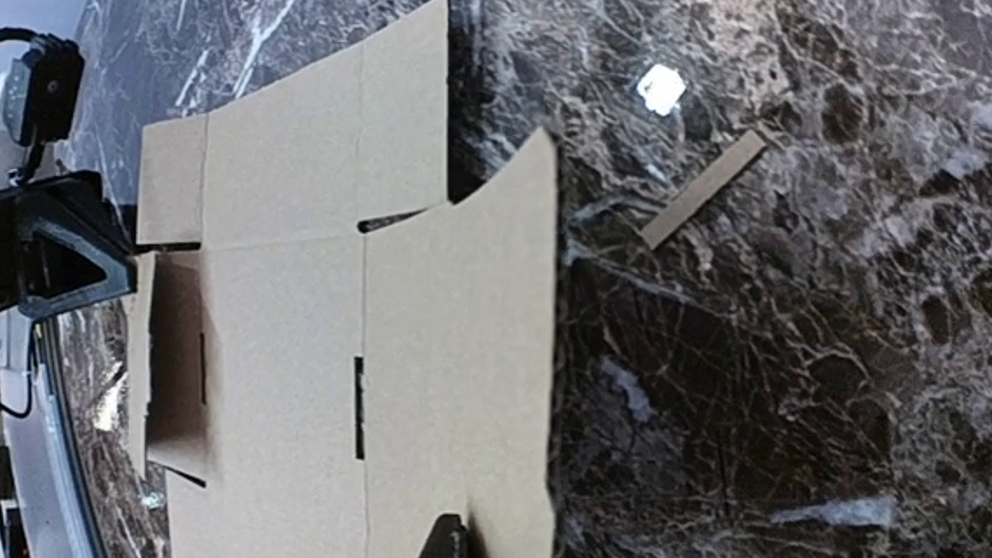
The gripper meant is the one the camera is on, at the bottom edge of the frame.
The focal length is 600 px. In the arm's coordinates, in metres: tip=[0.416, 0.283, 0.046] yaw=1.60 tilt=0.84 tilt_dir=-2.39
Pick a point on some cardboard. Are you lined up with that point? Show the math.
Cardboard: at (353, 382)
Where the gripper would land if it went straight down: (581, 495)
Offset right in the image ≈ -0.072 m
Offset up in the image ≈ 0.020 m
Image right, in the arm's axes = (cos(yaw), sin(yaw)) = (cos(1.60), sin(1.60)) = (-0.029, 1.000)
Image up, in the arm's axes = (-sin(yaw), cos(yaw)) = (-1.000, -0.029)
Move = offset right · image right + offset up · image up = -0.072 · (-0.029, 1.000) + 0.020 · (-1.000, -0.029) = (-0.018, -0.073) m
Target = tip + move = (0.416, 0.283) + (-0.018, -0.073) = (0.398, 0.210) m
Length of the move = √((-0.018)² + (-0.073)²) = 0.075 m
Lined up (within 0.02 m)? 0.075 ≥ 0.02, so no
